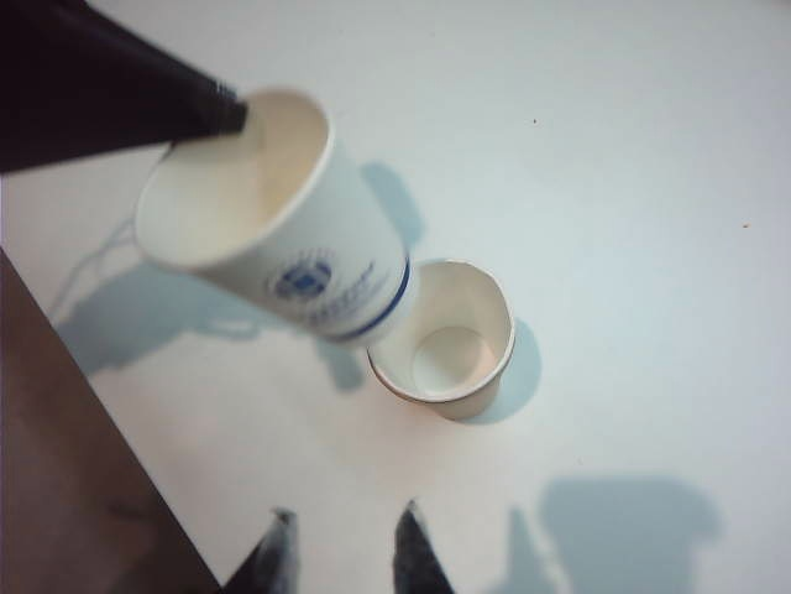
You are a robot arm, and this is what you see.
Does the end effector have to travel left to line up with the held cup near (278, 229)?
=> yes
From what the wrist cam shows, up or down to be dead-on the held cup near (278, 229)?
=> up
How much reach is still needed along the approach axis to get level with the held cup near (278, 229)?
=> approximately 0.081 m
